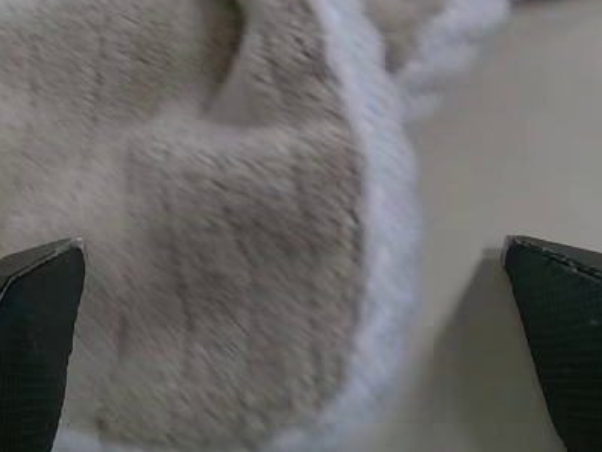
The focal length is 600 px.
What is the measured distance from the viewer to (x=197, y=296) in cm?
8.8

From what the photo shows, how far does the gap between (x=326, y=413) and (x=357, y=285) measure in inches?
0.72

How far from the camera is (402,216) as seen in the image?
90 mm

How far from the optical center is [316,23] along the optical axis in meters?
0.086

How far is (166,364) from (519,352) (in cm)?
5.4

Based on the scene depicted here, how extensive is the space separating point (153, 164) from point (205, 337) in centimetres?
2.9

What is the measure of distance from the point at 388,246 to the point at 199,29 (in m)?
0.049

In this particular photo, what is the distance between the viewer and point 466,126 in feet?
0.357

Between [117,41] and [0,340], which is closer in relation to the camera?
[0,340]

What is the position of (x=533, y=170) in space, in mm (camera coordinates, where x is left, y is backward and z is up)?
(-39, -105, 9)

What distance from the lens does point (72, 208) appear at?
9.9 cm

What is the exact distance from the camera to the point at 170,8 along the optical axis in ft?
0.332

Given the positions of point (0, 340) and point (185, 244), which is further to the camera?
point (185, 244)

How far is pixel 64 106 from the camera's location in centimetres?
10.4

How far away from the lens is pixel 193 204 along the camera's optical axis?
0.089 meters

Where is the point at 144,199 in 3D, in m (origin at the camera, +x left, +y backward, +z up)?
(0.025, -0.095, 0.004)

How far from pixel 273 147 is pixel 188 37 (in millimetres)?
29

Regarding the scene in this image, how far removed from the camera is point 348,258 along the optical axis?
85 mm

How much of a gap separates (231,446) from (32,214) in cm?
5.1

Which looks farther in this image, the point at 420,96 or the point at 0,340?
the point at 420,96

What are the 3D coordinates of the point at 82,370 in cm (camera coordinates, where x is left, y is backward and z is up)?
(3.4, -9.1, -2.3)
